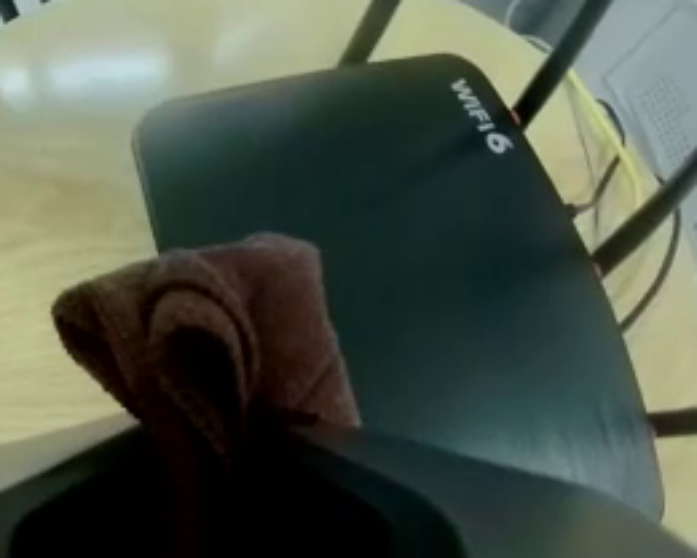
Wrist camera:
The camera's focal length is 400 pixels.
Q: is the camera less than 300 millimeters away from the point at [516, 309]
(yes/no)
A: yes
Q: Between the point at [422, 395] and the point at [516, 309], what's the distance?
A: roughly 54 millimeters
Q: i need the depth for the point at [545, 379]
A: roughly 168 millimeters
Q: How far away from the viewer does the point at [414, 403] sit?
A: roughly 147 millimeters
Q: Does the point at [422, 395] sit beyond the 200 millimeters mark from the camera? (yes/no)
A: no
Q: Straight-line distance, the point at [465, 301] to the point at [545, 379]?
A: roughly 48 millimeters
